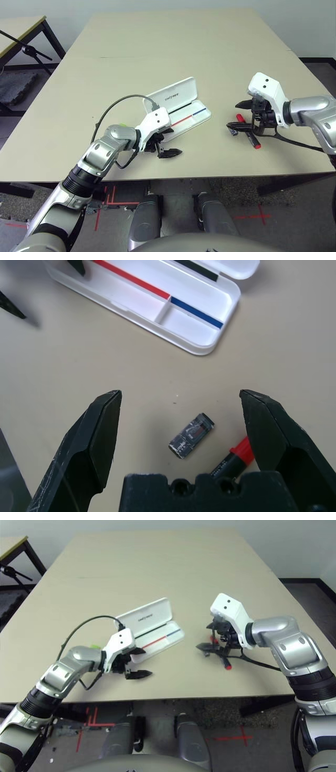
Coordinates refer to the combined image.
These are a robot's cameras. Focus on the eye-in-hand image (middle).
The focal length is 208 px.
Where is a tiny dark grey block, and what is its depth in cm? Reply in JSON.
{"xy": [193, 436], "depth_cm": 18.5}
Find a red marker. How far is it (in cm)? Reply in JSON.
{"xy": [236, 457], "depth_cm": 17.9}
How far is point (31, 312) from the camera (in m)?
0.21
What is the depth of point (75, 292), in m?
0.22
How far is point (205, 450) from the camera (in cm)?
18.9
